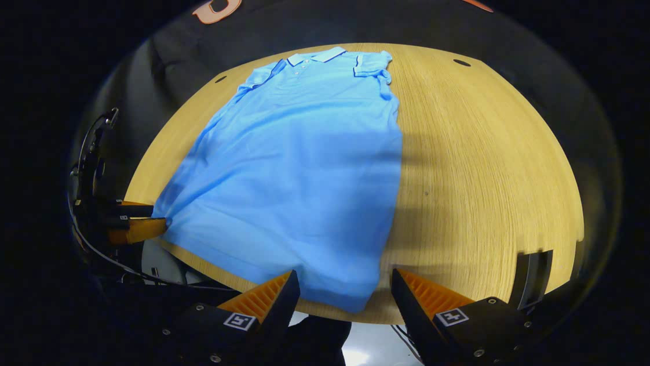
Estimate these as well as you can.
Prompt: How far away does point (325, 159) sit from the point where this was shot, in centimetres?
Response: Maybe 18.7 centimetres.

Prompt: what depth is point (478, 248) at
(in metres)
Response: Approximately 0.112 metres.

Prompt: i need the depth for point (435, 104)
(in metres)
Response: The depth is 0.208 metres.

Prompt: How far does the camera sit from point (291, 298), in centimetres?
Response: About 11.1 centimetres from the camera.

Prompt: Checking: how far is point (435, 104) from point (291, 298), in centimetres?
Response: It's about 30.4 centimetres.

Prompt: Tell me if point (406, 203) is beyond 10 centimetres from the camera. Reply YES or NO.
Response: YES

